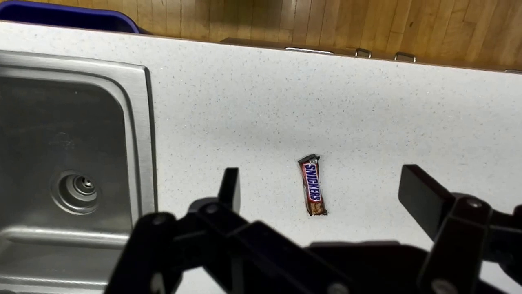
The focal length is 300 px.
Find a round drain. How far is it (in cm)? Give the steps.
Position in the image: (73, 188)
Edge pixels: (68, 211), (83, 175)
Size in the image = √((83 − 68)² + (211 − 175)²) = 39 px
Real size ≈ 9.2 cm
Depth = focal length × real size / size in the image = 300 × 9.2 / 39 = 70.8 cm
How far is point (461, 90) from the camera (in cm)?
47.5
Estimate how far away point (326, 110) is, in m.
0.484
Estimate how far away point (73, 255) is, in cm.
67.7
